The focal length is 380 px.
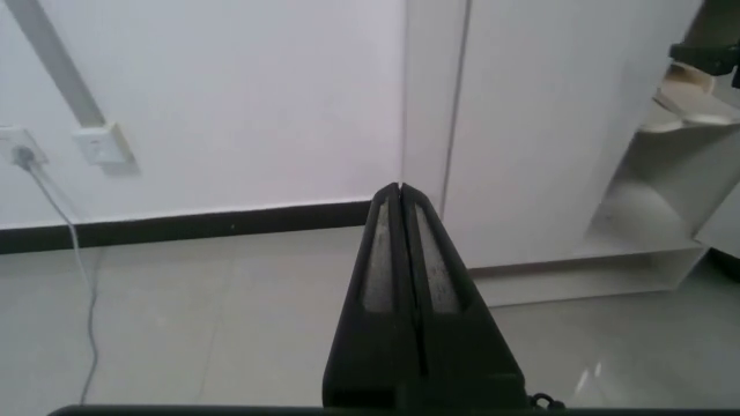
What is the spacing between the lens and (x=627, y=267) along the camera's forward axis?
2.113 ft

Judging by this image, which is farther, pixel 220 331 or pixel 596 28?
pixel 220 331

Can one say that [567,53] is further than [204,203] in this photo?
No

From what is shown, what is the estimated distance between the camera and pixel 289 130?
594mm

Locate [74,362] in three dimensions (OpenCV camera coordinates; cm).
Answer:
(-44.0, 22.5, 56.4)

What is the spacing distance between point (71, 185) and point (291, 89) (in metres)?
0.41

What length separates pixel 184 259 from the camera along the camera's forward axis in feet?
2.23

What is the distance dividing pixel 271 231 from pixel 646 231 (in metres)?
0.62

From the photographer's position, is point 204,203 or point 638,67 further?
point 204,203

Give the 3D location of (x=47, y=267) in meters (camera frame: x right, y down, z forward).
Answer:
(-0.575, 0.098, 0.675)

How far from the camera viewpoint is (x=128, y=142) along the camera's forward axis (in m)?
0.58

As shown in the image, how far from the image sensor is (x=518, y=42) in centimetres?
31.8

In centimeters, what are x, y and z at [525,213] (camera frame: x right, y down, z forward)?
(19.7, 0.0, 46.3)

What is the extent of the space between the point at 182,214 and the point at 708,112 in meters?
0.81

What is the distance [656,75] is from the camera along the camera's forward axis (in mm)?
358

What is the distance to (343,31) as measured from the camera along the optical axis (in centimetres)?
51.1

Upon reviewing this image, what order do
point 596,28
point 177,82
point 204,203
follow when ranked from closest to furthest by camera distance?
1. point 596,28
2. point 177,82
3. point 204,203

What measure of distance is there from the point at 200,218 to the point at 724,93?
2.673 feet

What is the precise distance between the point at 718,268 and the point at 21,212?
1223 millimetres

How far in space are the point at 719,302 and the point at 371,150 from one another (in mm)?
640

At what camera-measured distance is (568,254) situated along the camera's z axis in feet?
1.75

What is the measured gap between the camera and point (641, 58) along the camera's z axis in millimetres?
344

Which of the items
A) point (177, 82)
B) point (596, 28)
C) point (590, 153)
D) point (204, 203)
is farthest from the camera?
point (204, 203)
